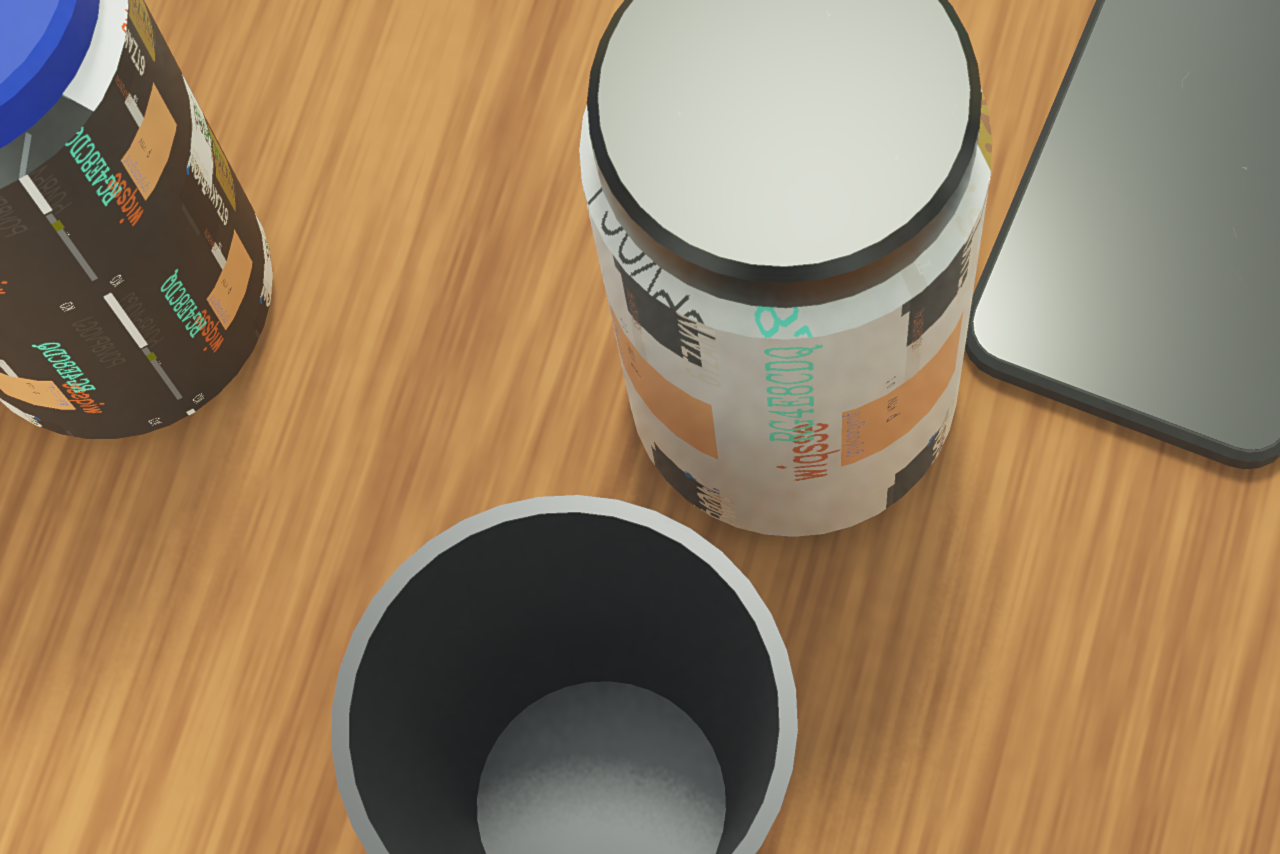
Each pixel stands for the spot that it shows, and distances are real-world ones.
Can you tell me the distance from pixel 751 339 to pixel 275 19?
20.2 cm

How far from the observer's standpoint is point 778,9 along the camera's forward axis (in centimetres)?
42.0

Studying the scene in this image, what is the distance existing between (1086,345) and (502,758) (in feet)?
0.474

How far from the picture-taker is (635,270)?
428 mm

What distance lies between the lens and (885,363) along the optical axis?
0.447 metres

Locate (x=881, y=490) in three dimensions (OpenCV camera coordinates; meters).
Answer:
(0.047, 0.012, 0.519)

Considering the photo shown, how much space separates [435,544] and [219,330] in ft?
0.323

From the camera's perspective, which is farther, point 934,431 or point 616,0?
point 616,0

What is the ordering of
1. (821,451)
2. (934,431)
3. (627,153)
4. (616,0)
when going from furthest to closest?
(616,0) > (934,431) > (821,451) > (627,153)

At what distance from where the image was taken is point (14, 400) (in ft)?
1.759

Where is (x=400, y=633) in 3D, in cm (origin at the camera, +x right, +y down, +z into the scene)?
(-4.2, 3.6, 46.3)

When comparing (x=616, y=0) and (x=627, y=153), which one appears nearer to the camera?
(x=627, y=153)

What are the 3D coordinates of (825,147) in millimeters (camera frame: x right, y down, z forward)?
(29, -43, 412)

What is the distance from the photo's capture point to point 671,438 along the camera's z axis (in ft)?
1.648

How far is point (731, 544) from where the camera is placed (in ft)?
1.772

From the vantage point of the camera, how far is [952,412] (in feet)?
1.736

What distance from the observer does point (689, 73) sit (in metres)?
0.417

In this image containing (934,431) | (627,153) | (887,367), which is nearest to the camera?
(627,153)

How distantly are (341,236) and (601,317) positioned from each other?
59 mm

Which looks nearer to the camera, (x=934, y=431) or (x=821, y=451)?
(x=821, y=451)

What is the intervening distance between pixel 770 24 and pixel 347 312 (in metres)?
0.169

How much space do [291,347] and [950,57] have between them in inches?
7.62

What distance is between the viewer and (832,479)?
0.499 metres
